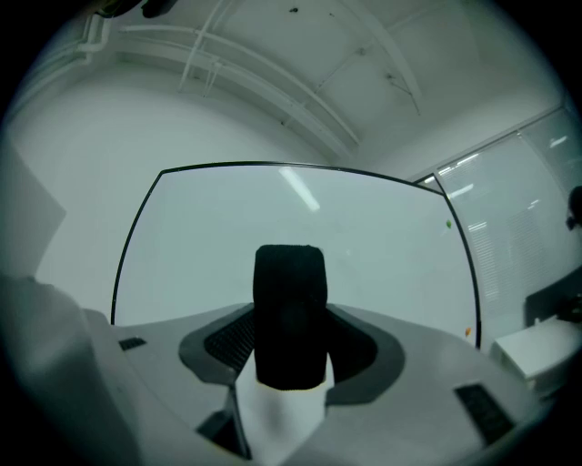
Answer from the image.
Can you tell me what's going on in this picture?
A gripper holds a black oblong block in front of a black-framed whiteboard in a pale room with exposed pipes on the ceiling.
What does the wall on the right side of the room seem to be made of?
It seems to be made of glass, as it's shiny and shows reflections of lights.
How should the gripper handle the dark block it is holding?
Keep a steady, even grip on both sides so the block doesn't slip or twist.
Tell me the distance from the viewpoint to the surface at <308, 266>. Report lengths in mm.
About 99 millimetres.
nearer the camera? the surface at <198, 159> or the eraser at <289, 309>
I'd say the eraser at <289, 309>.
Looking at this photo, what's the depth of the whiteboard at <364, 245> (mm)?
299 millimetres, roughly.
